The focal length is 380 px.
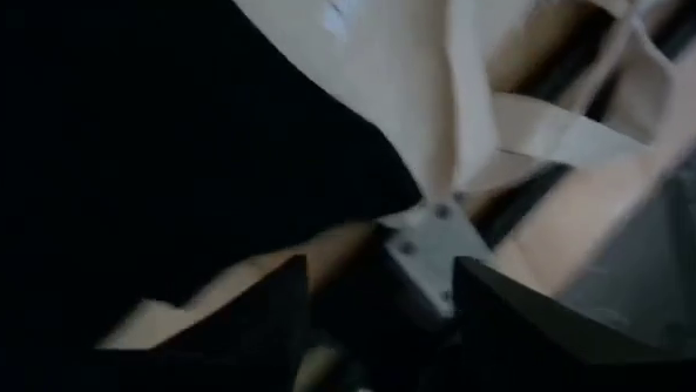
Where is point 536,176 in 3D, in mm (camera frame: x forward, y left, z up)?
(252, -125, 13)

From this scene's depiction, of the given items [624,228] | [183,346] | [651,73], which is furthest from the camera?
[624,228]

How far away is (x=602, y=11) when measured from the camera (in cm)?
22.4

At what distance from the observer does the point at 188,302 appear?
0.630ft

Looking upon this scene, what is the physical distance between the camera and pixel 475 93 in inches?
7.62

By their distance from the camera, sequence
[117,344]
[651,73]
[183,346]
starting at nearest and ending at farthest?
[183,346]
[117,344]
[651,73]

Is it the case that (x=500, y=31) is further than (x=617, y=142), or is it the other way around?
(x=617, y=142)

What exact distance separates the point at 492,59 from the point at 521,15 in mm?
26

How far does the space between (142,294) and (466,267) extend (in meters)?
0.152

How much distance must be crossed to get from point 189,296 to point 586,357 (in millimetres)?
179

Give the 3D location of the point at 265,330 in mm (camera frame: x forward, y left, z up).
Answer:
(65, 14, -23)

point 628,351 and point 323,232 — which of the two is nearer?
point 628,351

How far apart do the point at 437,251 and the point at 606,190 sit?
0.163 m

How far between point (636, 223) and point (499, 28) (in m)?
0.250

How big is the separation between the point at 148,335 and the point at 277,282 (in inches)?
5.76

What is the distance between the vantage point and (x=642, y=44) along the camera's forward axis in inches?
8.86

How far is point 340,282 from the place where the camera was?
219 mm

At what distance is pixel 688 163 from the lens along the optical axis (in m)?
0.337

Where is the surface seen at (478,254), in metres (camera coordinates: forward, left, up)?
(0.240, -0.082, -0.037)

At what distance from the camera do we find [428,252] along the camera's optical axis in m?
0.228

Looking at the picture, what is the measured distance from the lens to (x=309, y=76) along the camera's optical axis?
0.159m

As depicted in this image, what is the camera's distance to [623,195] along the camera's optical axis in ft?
1.004

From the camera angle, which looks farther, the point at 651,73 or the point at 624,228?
the point at 624,228
